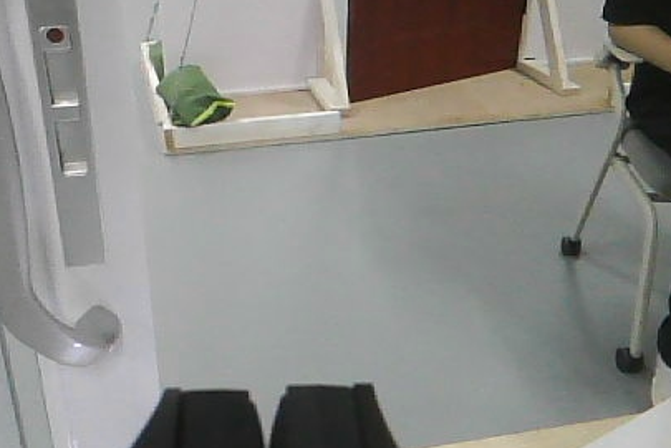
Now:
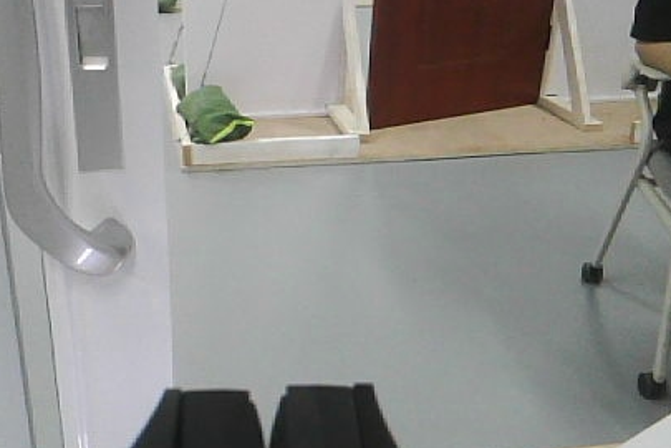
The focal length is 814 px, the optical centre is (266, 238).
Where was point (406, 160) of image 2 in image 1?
[387, 133]
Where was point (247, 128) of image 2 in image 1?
[228, 109]
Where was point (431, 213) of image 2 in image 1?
[413, 189]
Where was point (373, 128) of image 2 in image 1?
[353, 101]
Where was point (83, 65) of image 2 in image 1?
[64, 172]
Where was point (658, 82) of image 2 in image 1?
[630, 64]
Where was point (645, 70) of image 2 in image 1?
[617, 52]
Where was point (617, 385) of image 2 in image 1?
[595, 361]
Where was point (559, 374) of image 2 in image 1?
[540, 351]
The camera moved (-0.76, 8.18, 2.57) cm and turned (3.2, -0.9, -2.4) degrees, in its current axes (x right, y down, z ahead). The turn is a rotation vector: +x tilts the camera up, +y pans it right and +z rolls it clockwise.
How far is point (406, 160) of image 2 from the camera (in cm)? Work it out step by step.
In image 1: (387, 133)
Lens distortion: small
With the camera's turn undone = (387, 133) rotated by (-3.2, 0.9, 2.4) degrees = (403, 184)
Parallax in y = 184 - 160 = 24 px
Pixels from centre = 184 - 238 = -54 px
Depth = (focal length * move down - pixels from centre * move ahead) / parallax = (814 * 8.18 - (-54) * 2.57) / 24 = (6658.52 - (-138.78)) / 24 = 6797.3 / 24 = 283.2 cm
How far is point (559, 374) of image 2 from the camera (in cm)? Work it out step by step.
In image 1: (540, 351)
Lens distortion: small
With the camera's turn undone = (540, 351) rotated by (-3.2, 0.9, 2.4) degrees = (551, 410)
Parallax in y = 410 - 374 = 36 px
Pixels from centre = 410 - 238 = 172 px
Depth = (focal length * move down - pixels from centre * move ahead) / parallax = (814 * 8.18 - 172 * 2.57) / 36 = (6658.52 - 442.04) / 36 = 6216.48 / 36 = 172.7 cm
